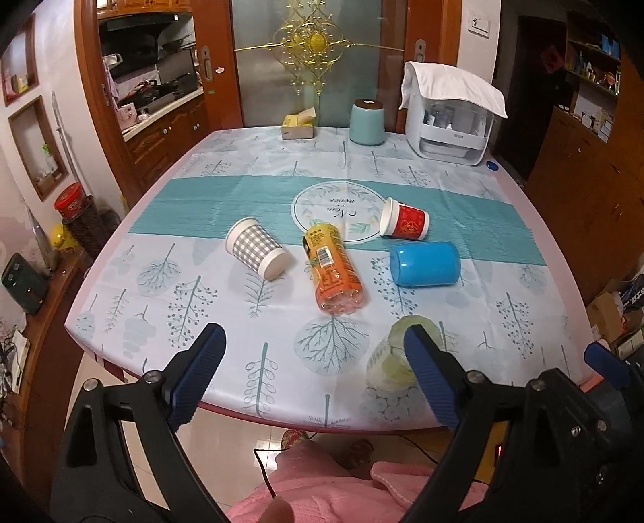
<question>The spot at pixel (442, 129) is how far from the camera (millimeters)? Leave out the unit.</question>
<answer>592</answer>
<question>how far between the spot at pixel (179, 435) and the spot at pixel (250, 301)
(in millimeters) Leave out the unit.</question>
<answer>982</answer>
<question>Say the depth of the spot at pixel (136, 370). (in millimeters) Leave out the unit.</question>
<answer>283</answer>
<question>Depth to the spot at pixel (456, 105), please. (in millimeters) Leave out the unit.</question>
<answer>549</answer>
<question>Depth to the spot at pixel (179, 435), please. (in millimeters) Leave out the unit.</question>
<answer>760</answer>
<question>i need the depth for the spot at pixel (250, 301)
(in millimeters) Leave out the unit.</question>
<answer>369</answer>
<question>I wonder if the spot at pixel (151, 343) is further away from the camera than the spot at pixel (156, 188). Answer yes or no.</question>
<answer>No.</answer>
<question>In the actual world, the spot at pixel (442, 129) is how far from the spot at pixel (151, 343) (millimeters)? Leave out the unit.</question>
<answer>861</answer>
